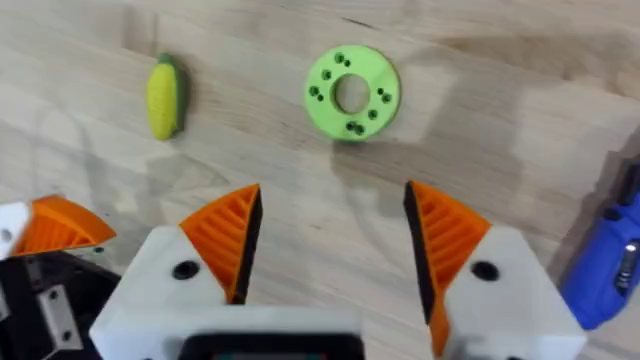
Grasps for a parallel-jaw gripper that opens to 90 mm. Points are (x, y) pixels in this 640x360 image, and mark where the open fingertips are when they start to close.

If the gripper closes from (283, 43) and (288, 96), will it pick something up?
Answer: No

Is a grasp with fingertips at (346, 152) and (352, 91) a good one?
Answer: Yes

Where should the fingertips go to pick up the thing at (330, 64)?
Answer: [[348, 34], [353, 90]]

